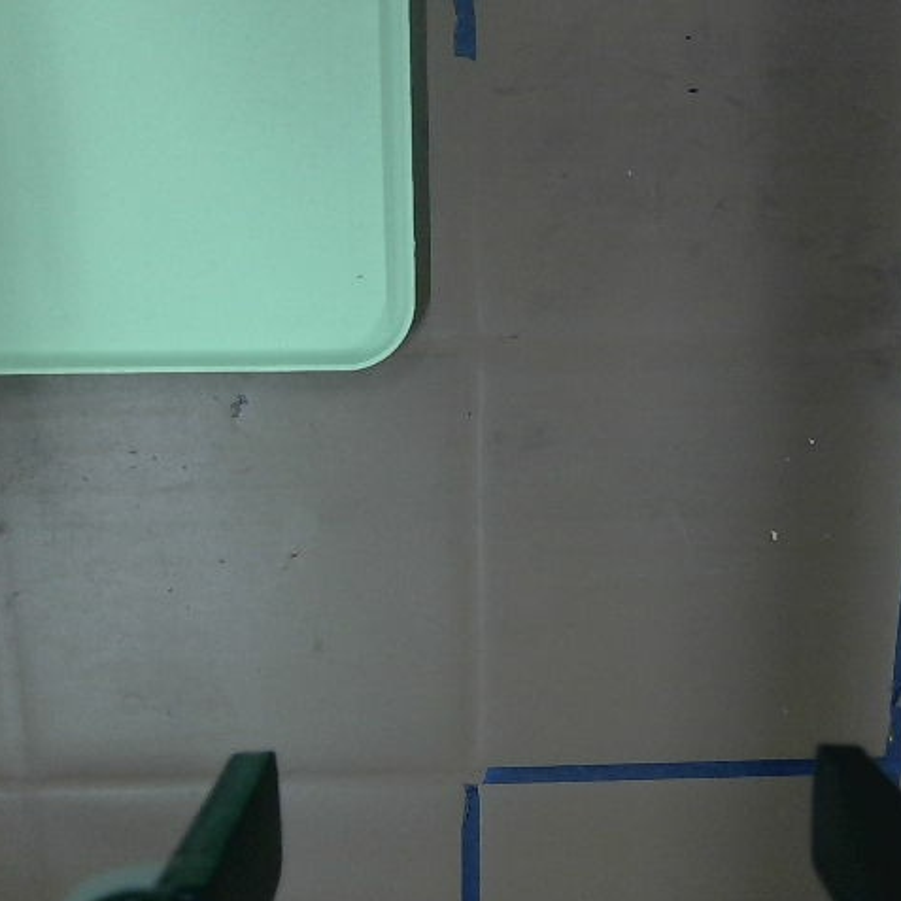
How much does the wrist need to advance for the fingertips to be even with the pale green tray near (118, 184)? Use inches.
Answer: 10.5 in
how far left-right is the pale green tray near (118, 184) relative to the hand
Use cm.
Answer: left: 18.2 cm
